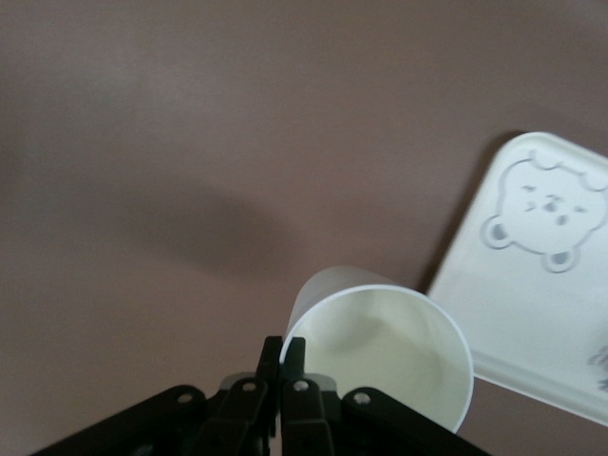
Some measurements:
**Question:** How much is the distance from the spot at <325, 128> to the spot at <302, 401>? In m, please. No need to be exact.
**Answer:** My estimate is 0.25 meters.

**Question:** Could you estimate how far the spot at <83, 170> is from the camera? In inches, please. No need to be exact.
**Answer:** The spot at <83, 170> sits about 13 inches away.

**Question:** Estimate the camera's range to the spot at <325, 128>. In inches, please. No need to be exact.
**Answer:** It's 12 inches away.

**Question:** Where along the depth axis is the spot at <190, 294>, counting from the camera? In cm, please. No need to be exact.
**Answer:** Maybe 34 centimeters.

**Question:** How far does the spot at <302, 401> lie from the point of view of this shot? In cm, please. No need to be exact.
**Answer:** It's 11 centimeters away.

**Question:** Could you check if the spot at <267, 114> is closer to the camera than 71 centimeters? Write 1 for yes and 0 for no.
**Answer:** 1

